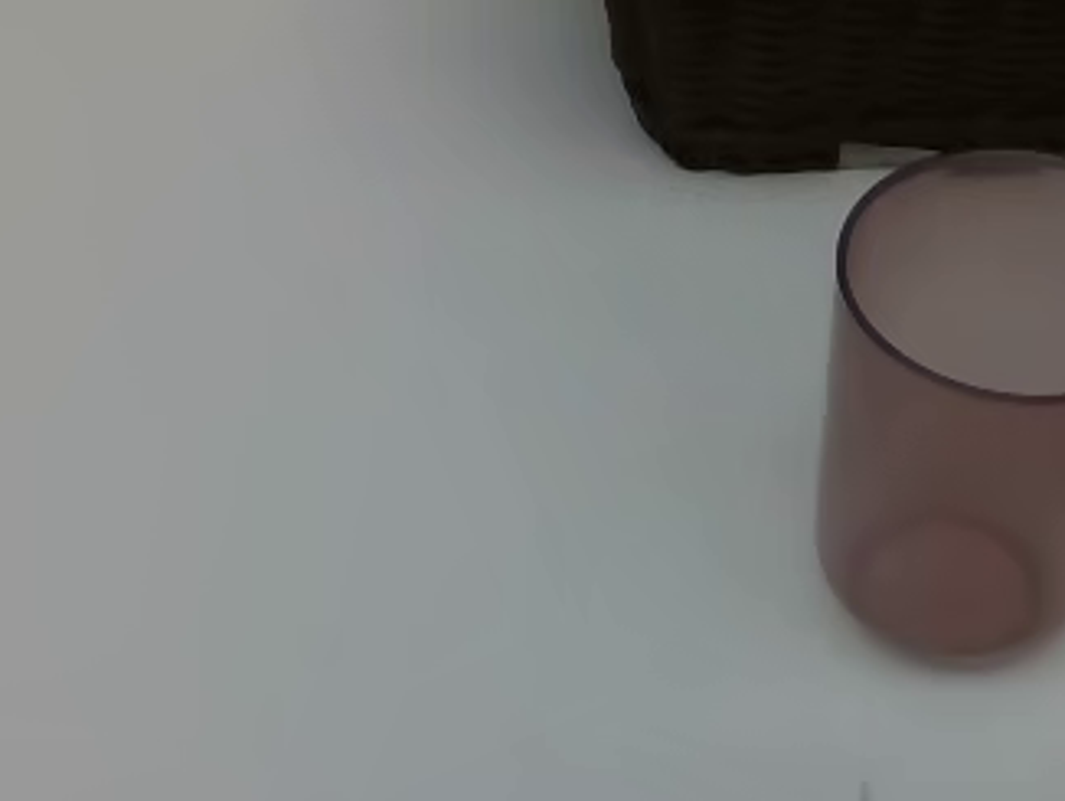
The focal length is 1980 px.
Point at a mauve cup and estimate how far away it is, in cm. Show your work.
Location: (1020, 295)
Edge pixels: (990, 659), (1029, 154)
Apparent size = √((1029 - 990)² + (659 - 154)²) = 507 px
Actual size ≈ 10.7 cm
Depth = focal length · actual size / apparent size = 1980 · 10.7 / 507 = 41.8 cm
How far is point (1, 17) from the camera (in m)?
0.570
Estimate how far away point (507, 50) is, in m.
0.567
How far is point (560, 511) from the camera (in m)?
0.465
